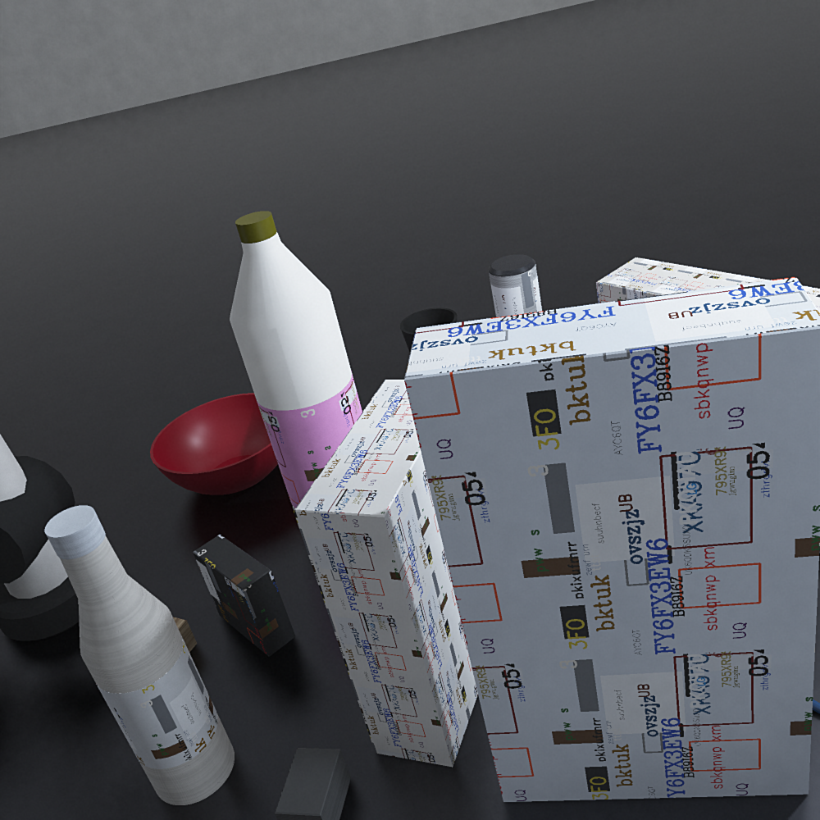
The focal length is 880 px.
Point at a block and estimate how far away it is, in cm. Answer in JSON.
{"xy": [314, 785], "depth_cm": 56.6}
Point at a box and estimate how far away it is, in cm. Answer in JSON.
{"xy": [245, 594], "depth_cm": 68.5}
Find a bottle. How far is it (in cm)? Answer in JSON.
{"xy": [142, 666], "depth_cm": 54.9}
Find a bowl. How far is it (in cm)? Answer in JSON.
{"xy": [216, 447], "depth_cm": 100.5}
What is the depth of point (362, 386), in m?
1.09
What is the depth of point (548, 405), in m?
0.41
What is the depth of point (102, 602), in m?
0.54
